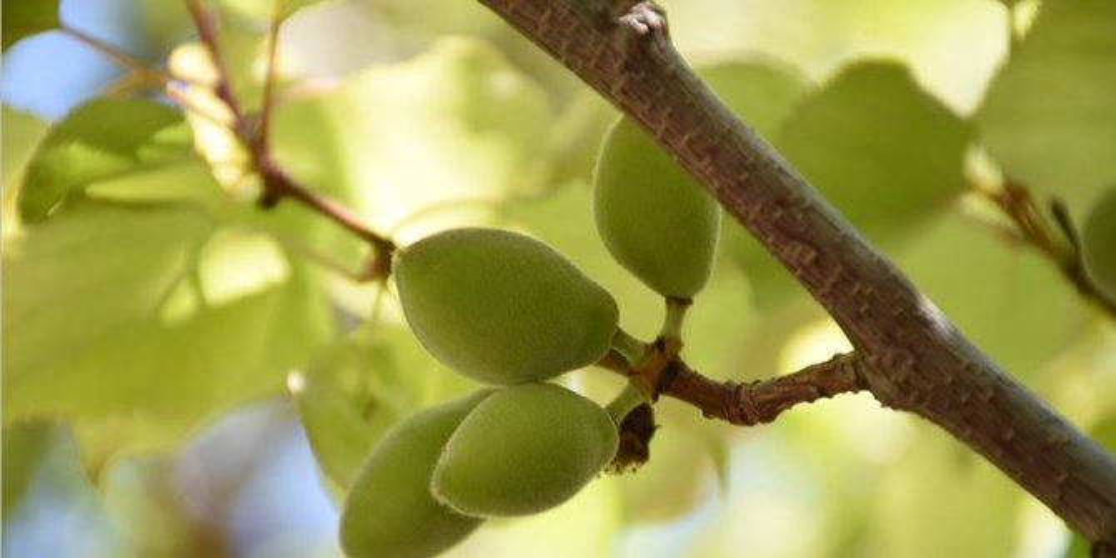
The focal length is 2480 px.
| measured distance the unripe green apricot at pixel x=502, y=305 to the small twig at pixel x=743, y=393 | 3 cm |
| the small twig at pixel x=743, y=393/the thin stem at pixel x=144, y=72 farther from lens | the thin stem |
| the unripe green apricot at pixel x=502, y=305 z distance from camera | 31 cm |
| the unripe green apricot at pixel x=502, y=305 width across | 2 cm |
